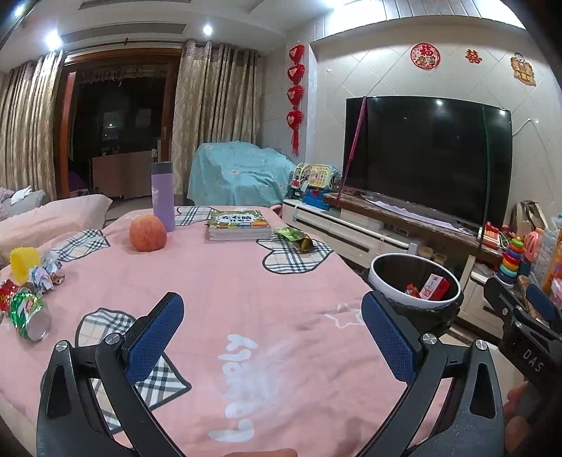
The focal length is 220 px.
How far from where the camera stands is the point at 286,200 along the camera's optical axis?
1890 millimetres

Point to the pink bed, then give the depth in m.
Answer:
(245, 291), 0.339 m

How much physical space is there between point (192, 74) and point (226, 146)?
3.398 feet

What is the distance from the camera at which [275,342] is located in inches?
9.41

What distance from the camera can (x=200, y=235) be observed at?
1.822 ft

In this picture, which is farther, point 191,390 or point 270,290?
point 270,290

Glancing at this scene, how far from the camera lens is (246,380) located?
183 millimetres

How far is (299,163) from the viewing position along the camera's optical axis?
188.8cm

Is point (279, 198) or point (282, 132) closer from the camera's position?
point (279, 198)

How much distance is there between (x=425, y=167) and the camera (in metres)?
1.016

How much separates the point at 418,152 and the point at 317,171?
33.67 inches

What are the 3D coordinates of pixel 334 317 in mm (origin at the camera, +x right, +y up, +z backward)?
(92, -123, -283)

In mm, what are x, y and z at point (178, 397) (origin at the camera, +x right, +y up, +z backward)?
(-89, -161, -150)

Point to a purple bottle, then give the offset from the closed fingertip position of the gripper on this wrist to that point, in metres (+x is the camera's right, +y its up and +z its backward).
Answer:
(163,195), offset (-0.286, 0.130, -0.396)

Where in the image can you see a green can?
(30, 316)

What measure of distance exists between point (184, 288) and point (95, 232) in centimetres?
40.5

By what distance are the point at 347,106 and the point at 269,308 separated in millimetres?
1594

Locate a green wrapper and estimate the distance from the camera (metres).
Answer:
(296, 238), 0.519 metres

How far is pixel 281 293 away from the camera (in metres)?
0.340

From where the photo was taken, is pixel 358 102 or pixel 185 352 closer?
pixel 185 352

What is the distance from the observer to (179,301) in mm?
103

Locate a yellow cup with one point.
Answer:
[23, 262]
